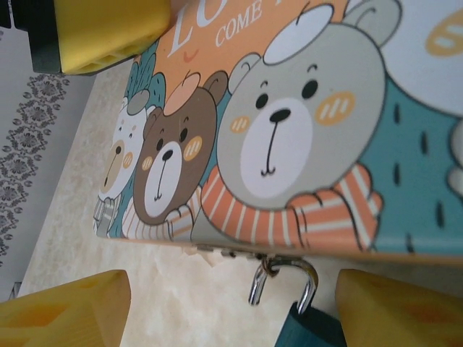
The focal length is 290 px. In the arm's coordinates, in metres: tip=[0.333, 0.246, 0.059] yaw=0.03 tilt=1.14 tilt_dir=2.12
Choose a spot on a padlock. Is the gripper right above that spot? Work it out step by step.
Padlock: at (307, 327)
Going straight down, the gripper lands at: (312, 291)
Gap right in the image: about 0.009 m
Gap up in the image: about -0.013 m
Image right, in the arm's axes = (cos(yaw), sin(yaw)) = (cos(0.03), sin(0.03)) = (1.000, 0.030)
Image up, in the arm's axes = (-sin(yaw), cos(yaw)) = (-0.030, 1.000)
Move = gap right * image right + gap up * image up = 0.009 * (1.000, 0.030) + (-0.013) * (-0.030, 1.000) = (0.009, -0.013) m
Target = tip + move = (0.333, 0.246) + (0.009, -0.013) = (0.342, 0.233) m
Length of the move = sqrt(0.009^2 + (-0.013)^2) = 0.016 m
Lined up (within 0.02 m)? 0.016 < 0.02, so yes
